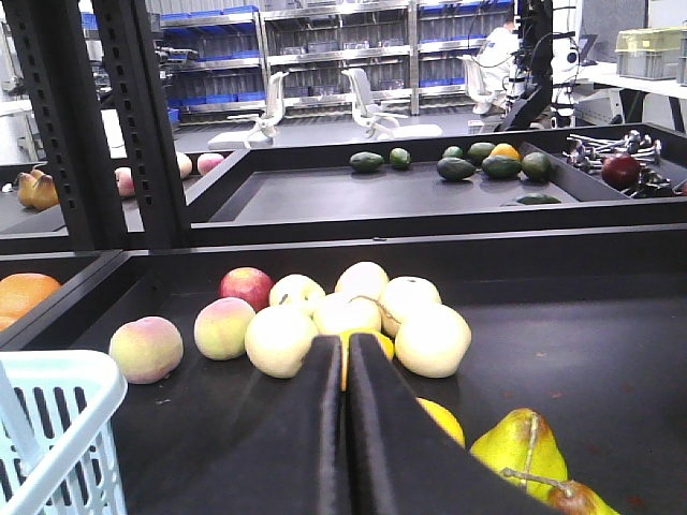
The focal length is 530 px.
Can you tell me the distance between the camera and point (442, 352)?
0.554 meters

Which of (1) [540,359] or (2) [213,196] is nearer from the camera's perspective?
(1) [540,359]

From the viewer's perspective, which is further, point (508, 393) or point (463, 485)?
point (508, 393)

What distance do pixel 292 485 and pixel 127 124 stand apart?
81.9cm

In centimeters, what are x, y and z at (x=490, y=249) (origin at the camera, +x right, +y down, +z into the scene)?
(22.2, 1.3, 79.0)

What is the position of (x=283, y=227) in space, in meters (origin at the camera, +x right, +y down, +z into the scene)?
(-0.096, -0.022, 0.903)

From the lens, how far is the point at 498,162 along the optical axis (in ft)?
4.323

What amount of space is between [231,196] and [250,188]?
9.0 cm

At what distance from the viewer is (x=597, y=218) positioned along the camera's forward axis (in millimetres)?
870

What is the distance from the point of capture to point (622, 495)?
42.3 cm

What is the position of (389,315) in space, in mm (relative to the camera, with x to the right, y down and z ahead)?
(58, 89, 629)

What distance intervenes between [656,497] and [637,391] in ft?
0.469

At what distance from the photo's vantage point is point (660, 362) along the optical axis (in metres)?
0.584

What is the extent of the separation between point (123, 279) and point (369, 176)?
2.582ft

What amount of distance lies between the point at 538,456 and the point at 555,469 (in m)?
0.020

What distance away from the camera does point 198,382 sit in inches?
24.34

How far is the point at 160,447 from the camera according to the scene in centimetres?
52.0

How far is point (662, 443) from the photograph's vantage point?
18.54 inches

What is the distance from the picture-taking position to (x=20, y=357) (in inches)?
15.71

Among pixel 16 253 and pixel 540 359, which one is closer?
pixel 540 359

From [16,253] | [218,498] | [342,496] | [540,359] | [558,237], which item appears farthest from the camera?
[16,253]

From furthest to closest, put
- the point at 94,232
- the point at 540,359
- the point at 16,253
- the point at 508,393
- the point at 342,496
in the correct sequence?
the point at 16,253 > the point at 94,232 > the point at 540,359 > the point at 508,393 > the point at 342,496

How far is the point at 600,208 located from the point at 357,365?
34.42 inches
